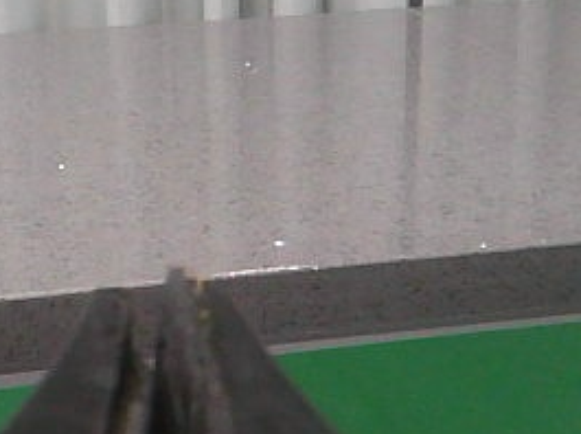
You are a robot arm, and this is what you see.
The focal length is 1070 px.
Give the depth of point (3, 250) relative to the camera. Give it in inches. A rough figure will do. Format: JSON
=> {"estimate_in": 23}
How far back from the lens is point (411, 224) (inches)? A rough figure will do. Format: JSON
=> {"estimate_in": 25}
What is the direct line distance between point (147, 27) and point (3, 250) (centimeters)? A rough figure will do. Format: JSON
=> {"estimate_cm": 61}
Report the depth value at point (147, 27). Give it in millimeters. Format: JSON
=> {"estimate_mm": 1163}
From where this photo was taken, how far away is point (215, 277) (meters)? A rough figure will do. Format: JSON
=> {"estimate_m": 0.57}
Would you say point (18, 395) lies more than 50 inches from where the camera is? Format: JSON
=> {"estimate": false}
